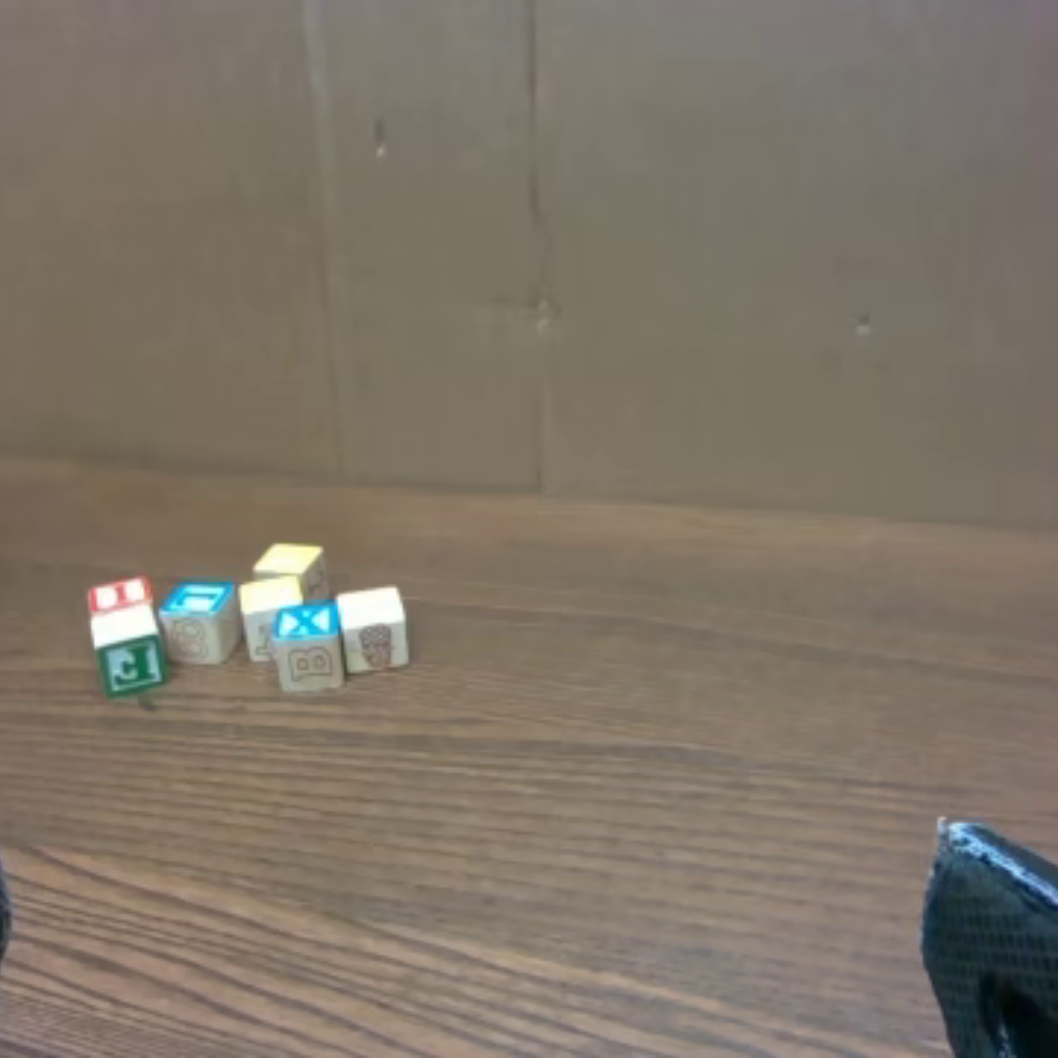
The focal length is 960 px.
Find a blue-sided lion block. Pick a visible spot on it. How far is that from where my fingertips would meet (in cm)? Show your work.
Where the fingertips would meet: at (456, 874), depth ≈ 9.5 cm
Blue-sided lion block: at (204, 630), depth ≈ 47.4 cm
Ahead = object depth − fingertip depth = 47.4 − 9.5 = 37.9 cm
Right of the fingertips ≈ -12.6 cm
Down from the fingertips ≈ 1.8 cm
Total distance = √(ahead² + right² + down²) = √(37.9² + (-12.6)² + 1.8²) = 40.0 cm
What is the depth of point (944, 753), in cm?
38.9
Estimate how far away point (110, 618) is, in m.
0.471
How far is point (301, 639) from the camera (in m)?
0.445
